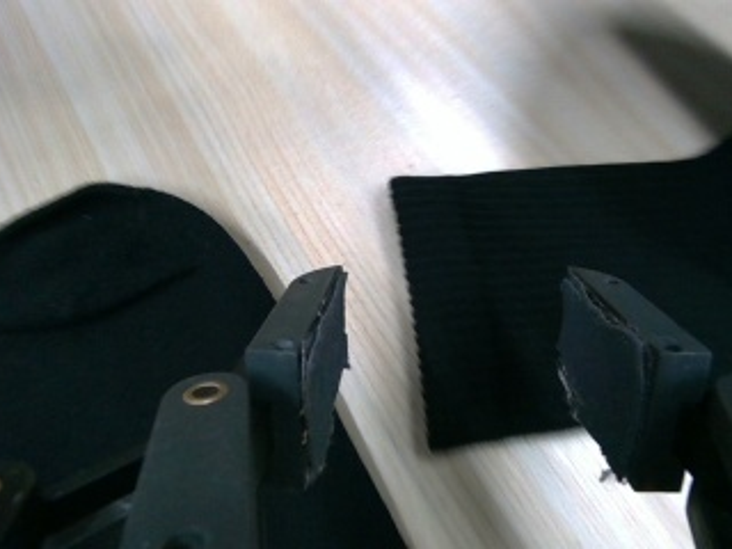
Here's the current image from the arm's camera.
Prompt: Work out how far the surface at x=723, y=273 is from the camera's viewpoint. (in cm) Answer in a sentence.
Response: It's about 13.0 cm away.

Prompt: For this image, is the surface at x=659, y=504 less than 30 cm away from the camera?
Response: yes

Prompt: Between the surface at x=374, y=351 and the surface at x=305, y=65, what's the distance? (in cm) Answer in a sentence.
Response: It's about 9.7 cm.

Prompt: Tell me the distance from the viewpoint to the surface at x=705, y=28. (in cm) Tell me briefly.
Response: Somewhere near 15.9 cm.

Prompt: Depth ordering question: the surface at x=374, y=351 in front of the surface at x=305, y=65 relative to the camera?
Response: yes

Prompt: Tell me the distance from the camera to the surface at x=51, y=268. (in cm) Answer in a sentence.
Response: The surface at x=51, y=268 sits about 14.0 cm away.

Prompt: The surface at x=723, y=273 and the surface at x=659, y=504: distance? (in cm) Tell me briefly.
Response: About 6.5 cm, straight-line.

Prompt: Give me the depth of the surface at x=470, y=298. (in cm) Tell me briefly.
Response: Looks like 13.3 cm.

